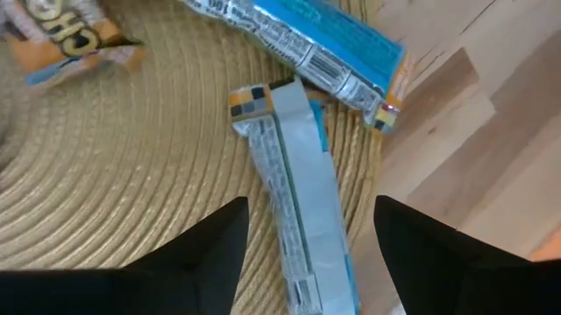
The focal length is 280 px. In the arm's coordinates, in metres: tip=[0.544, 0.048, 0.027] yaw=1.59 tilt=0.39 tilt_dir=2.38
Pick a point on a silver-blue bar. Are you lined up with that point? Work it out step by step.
Silver-blue bar: at (298, 187)
Going straight down, the gripper lands at: (310, 204)
Offset right in the picture ≈ -0.004 m
Offset up in the picture ≈ 0.007 m
Picture right, in the arm's axes = (cos(yaw), sin(yaw)) = (cos(1.59), sin(1.59)) = (-0.019, 1.000)
Picture up, in the arm's axes = (-sin(yaw), cos(yaw)) = (-1.000, -0.019)
Move = offset right * picture right + offset up * picture up = -0.004 * (-0.019, 1.000) + 0.007 * (-1.000, -0.019) = (-0.007, -0.004) m
Goal = tip + move = (0.544, 0.048) + (-0.007, -0.004) = (0.537, 0.044) m
Distance to move = sqrt((-0.007)^2 + (-0.004)^2) = 0.008 m
Lined up (within 0.02 m)? 0.008 < 0.02, so yes
